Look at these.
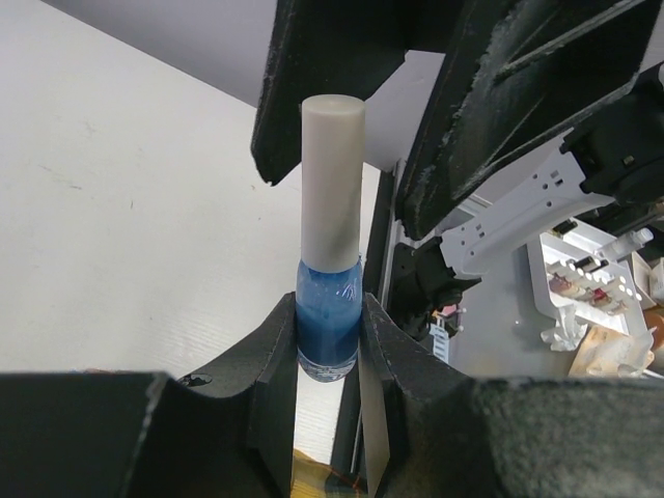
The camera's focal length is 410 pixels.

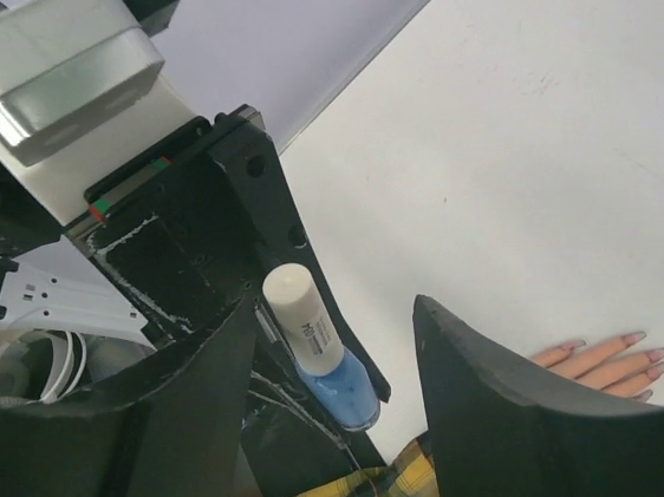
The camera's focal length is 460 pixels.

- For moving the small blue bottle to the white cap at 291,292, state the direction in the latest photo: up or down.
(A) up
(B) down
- (A)
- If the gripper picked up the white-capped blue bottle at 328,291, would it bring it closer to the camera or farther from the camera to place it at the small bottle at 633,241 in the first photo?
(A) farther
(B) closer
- (A)
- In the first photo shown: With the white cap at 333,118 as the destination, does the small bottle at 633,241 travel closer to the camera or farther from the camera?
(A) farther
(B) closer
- (B)
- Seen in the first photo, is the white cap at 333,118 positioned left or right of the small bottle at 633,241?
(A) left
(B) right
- (A)
